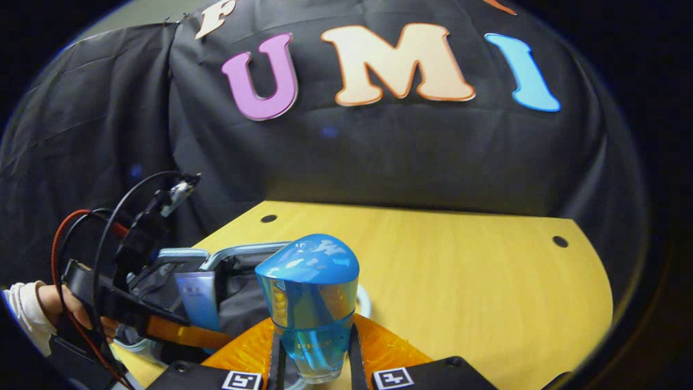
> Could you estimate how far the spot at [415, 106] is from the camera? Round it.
55 cm
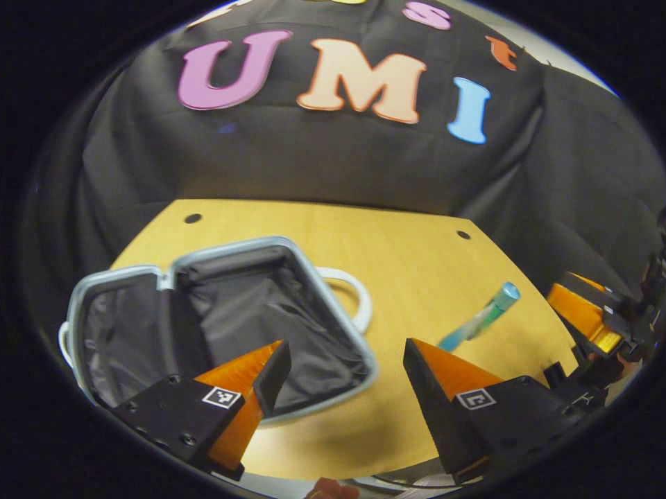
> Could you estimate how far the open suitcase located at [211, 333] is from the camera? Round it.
26 cm
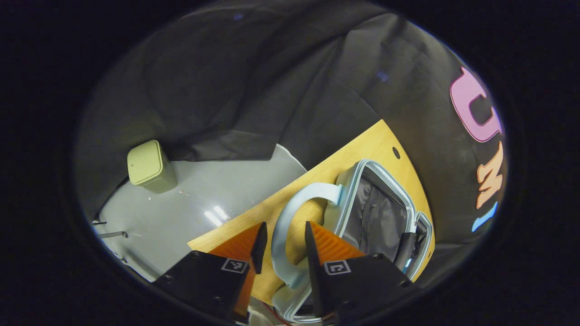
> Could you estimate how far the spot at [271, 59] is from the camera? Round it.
35 cm
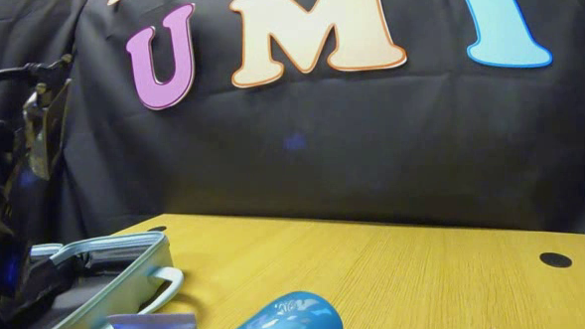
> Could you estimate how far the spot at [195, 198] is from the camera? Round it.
87 cm
